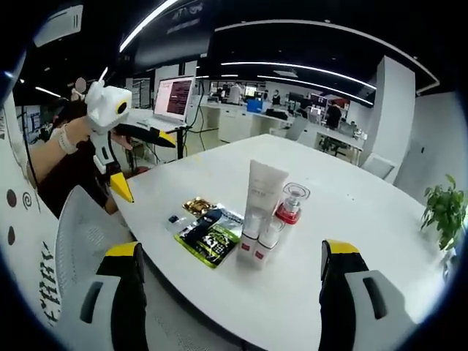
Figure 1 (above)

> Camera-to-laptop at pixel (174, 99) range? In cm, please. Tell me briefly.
Close to 66.8 centimeters.
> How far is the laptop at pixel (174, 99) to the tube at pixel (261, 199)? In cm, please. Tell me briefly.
approx 69.1 centimeters
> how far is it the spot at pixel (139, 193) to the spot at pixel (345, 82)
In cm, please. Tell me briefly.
Looks like 564.5 centimeters.
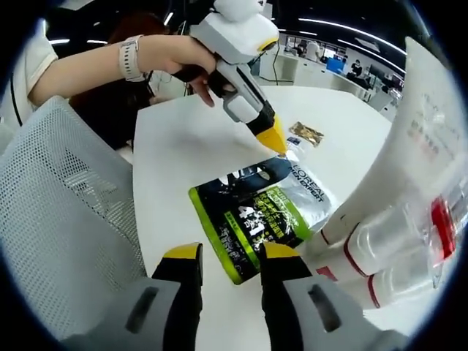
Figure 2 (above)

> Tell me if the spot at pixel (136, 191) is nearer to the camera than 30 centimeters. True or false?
True.
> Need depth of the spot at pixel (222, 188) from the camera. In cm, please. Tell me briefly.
Maybe 17.7 centimeters.
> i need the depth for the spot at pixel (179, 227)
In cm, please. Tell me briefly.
14.7 centimeters or so.
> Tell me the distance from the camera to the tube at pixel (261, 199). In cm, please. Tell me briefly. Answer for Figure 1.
Roughly 23.4 centimeters.
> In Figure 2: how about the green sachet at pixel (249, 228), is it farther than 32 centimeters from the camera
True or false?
False.
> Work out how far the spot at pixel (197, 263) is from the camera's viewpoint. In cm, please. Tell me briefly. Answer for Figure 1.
Approximately 25.6 centimeters.
